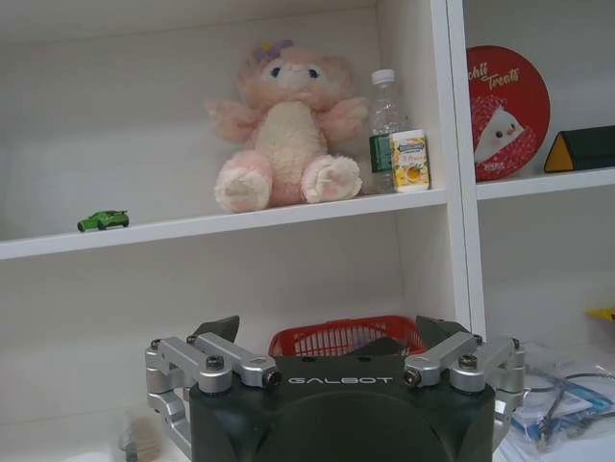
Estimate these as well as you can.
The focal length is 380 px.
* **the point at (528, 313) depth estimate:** 29.1 inches
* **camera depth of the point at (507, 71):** 24.0 inches
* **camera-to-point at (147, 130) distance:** 26.2 inches
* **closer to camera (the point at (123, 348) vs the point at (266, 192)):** the point at (266, 192)
